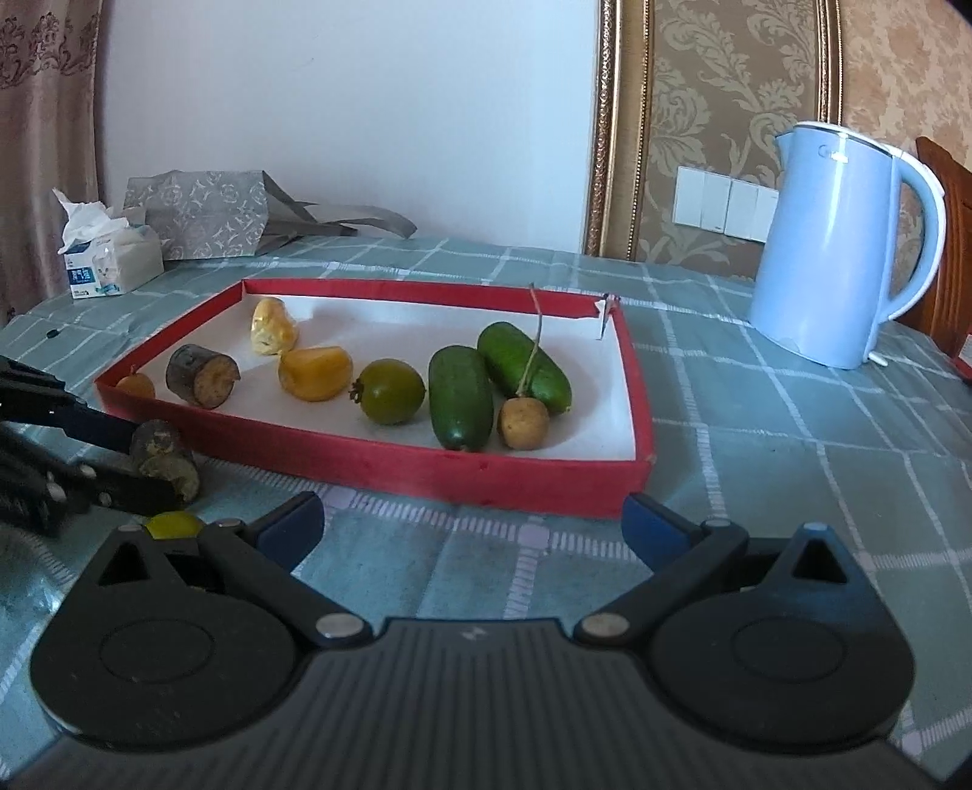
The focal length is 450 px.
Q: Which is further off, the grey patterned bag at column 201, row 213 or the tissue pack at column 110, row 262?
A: grey patterned bag
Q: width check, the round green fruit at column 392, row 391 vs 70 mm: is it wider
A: nope
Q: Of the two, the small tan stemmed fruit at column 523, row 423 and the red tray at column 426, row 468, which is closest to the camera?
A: red tray
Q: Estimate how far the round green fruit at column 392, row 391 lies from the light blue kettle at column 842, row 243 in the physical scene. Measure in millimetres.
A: 418
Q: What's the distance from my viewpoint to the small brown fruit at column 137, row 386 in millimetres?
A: 225
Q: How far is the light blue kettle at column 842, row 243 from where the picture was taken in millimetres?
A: 304
